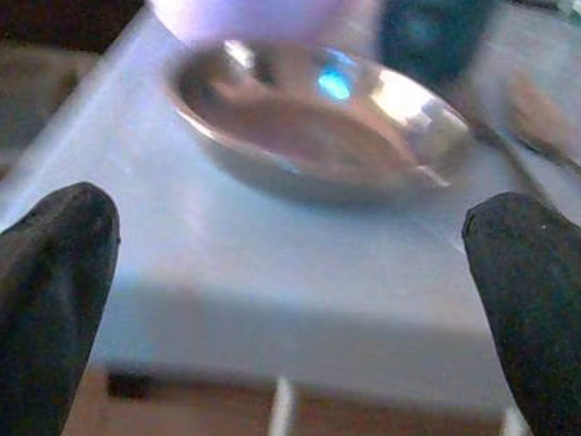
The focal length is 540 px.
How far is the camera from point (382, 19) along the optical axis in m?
0.340

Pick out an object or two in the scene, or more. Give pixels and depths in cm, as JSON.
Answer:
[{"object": "white table", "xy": [263, 272], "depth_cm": 17.6}]

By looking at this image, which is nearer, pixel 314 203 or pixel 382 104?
pixel 314 203

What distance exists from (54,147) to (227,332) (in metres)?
0.115

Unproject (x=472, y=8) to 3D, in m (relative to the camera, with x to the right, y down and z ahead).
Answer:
(0.100, -0.116, 0.298)

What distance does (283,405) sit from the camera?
0.692 m

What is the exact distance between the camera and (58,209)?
8.1 centimetres

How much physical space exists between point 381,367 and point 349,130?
0.132m

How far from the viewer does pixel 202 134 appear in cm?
18.9

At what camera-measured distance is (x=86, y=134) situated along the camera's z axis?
8.97 inches

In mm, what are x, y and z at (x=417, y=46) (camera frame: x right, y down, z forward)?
(75, -102, 319)

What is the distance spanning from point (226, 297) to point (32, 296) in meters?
0.100

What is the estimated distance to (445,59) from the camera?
31.7 centimetres

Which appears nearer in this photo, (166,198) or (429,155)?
(166,198)

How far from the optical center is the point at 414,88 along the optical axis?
0.884ft

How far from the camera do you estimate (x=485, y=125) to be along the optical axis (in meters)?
0.310

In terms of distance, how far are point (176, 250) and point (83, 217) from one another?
9.3cm

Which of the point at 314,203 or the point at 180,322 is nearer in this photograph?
the point at 180,322
